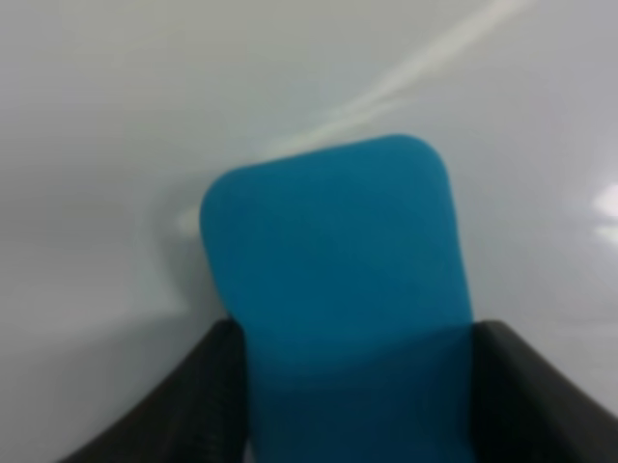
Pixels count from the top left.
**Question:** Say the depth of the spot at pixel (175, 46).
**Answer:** 122 millimeters.

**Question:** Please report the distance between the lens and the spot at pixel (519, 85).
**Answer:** 120 millimeters.

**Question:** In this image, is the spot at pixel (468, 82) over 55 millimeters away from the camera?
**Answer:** Yep.

